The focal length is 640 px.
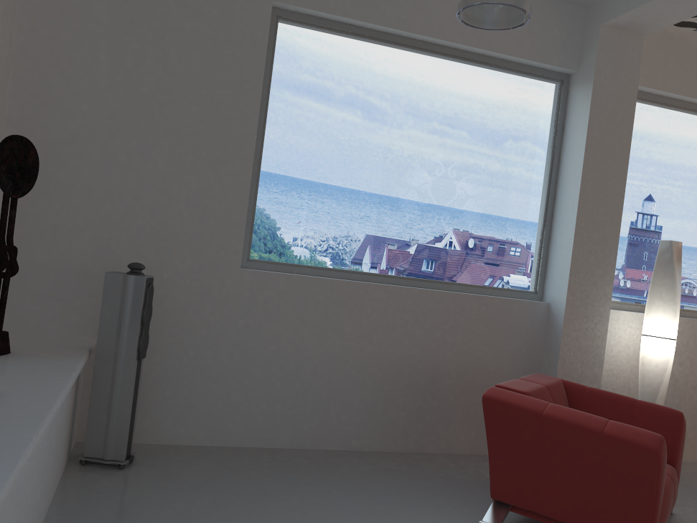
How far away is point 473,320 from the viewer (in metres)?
4.77

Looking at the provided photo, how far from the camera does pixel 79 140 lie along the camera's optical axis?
3938 mm

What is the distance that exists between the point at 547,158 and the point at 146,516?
381 cm

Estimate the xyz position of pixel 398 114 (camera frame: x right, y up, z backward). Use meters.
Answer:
(0.37, 1.08, -4.66)

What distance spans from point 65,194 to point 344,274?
1.91 metres

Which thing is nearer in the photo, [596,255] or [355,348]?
[355,348]

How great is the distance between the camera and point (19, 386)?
270cm

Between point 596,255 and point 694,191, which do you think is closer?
point 596,255

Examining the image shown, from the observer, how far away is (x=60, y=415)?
3.07 m

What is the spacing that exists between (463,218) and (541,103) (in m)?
1.12

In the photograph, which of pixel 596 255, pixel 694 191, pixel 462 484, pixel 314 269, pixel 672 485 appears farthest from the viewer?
pixel 694 191

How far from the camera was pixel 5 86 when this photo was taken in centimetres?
369

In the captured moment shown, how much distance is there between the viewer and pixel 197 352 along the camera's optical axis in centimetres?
420

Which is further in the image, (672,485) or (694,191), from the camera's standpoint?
(694,191)

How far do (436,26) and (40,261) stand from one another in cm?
311

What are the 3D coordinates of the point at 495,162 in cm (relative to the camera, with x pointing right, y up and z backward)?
(113, 77, -491)

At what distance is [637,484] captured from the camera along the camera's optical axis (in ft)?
10.3

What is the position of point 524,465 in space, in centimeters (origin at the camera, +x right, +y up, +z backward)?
(95, -110, -344)

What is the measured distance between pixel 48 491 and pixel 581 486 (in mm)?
2614

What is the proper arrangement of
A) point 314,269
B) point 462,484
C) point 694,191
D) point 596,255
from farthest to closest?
1. point 694,191
2. point 596,255
3. point 314,269
4. point 462,484

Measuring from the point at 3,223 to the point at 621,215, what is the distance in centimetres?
417

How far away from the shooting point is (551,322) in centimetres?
490

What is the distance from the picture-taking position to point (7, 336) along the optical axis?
3.29m
